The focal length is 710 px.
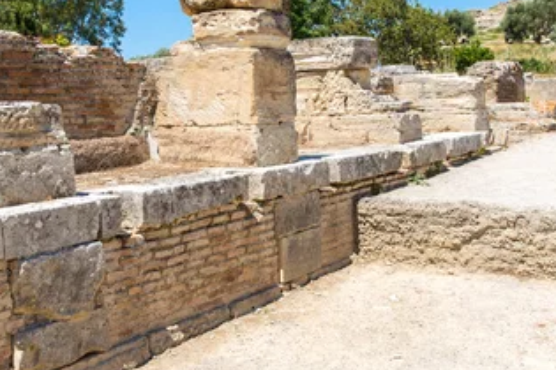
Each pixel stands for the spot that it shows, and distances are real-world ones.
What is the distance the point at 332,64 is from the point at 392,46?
2061cm

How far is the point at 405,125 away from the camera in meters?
8.91

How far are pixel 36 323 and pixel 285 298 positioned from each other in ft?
7.56

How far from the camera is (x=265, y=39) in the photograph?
604cm

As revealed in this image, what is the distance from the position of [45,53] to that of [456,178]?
4.62 m

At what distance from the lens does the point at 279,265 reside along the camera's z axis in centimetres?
577

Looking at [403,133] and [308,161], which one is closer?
[308,161]

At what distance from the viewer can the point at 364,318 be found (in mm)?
5260

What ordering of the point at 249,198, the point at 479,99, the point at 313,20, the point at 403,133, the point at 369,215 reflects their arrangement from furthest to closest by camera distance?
the point at 313,20 > the point at 479,99 > the point at 403,133 > the point at 369,215 > the point at 249,198

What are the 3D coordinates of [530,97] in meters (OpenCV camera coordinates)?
(7.07, -2.46, 20.06)

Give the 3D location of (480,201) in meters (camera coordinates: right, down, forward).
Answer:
(1.75, 0.14, 6.19)

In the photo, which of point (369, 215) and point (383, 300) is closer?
point (383, 300)

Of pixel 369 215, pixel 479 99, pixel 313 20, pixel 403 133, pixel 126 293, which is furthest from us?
pixel 313 20

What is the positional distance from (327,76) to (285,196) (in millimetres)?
4139

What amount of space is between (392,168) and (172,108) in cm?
241

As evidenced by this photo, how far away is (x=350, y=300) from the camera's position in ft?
18.6

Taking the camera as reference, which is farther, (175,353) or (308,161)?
(308,161)

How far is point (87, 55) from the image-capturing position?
250 inches

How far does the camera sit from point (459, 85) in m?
10.9

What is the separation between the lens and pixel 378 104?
29.5 feet

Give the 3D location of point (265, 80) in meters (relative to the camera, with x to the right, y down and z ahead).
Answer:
(-0.11, -0.90, 6.08)

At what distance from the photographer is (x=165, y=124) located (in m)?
6.52

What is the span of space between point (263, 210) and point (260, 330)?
970mm
